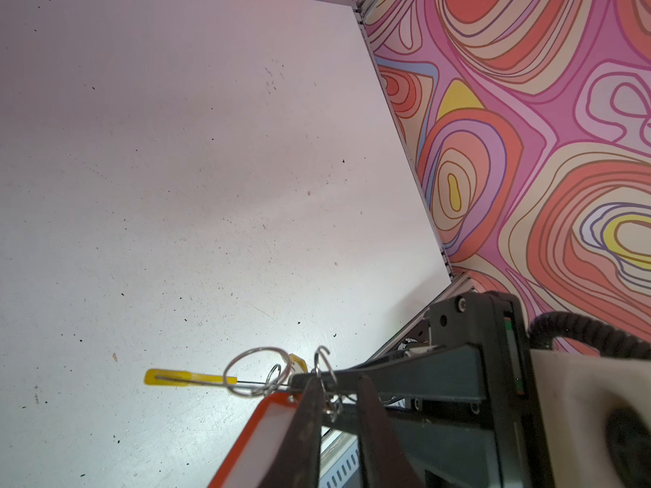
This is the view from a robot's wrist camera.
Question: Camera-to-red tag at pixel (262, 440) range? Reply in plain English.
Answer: The camera is separated from the red tag at pixel (262, 440) by 9.5 cm.

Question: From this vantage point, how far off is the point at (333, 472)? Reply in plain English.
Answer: From where the picture was taken, the point at (333, 472) is about 45.8 cm away.

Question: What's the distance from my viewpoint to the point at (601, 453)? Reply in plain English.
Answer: Along the camera's viewing axis, the point at (601, 453) is 6.4 cm out.

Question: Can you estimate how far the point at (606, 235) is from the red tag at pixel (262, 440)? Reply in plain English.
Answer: The vector from the red tag at pixel (262, 440) to the point at (606, 235) has a length of 68.0 cm.

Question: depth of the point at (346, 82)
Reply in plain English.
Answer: Looking through the camera, the point at (346, 82) is about 62.4 cm away.

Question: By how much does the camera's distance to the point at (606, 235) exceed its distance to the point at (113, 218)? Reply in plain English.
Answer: Depth-wise, the point at (606, 235) exceeds the point at (113, 218) by 11.9 cm.

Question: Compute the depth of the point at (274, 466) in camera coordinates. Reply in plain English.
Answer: The point at (274, 466) has a depth from the camera of 6.2 cm.

